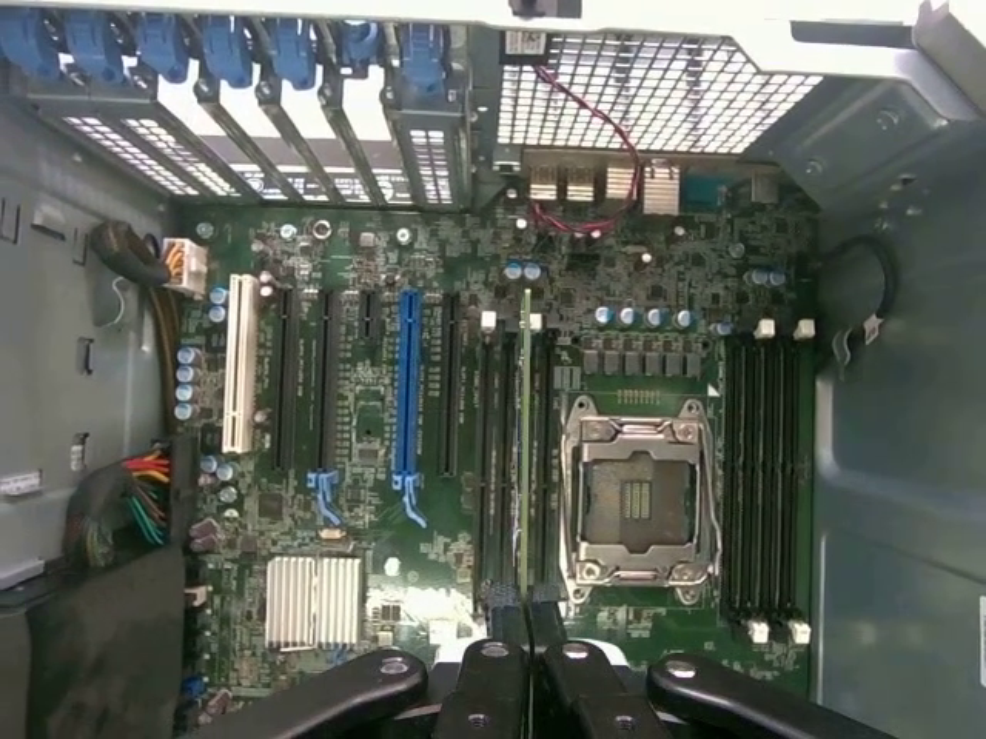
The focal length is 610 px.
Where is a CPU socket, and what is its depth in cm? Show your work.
Pixel: (638, 516)
Edges: (638, 417), (638, 585)
Size in the image = 585 - 417 = 168 px
True size ≈ 8.3 cm
Depth = focal length × true size / size in the image = 610 × 8.3 / 168 = 30.1 cm
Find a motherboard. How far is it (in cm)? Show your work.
Pixel: (450, 407)
Edges: (202, 458), (810, 439)
Size in the image = √((810 - 202)² + (458 - 439)²) = 608 px
True size ≈ 30.4 cm
Depth = focal length × true size / size in the image = 610 × 30.4 / 608 = 30.5 cm
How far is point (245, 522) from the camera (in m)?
0.299
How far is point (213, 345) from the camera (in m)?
0.300
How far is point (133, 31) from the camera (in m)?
0.185
